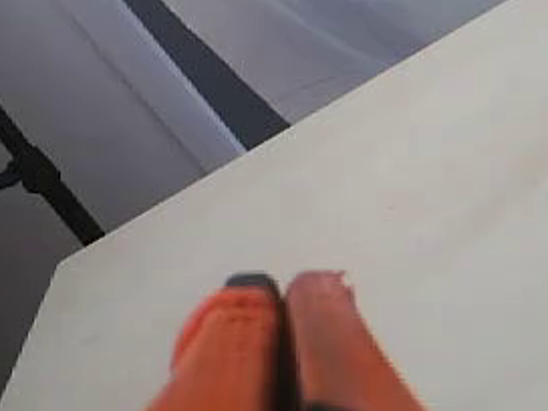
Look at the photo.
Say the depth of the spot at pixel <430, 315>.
47.7 cm.

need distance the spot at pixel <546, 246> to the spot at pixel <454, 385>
8.0 cm.

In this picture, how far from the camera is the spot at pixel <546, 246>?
46.1 cm.

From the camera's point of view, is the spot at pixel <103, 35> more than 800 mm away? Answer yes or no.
Yes.

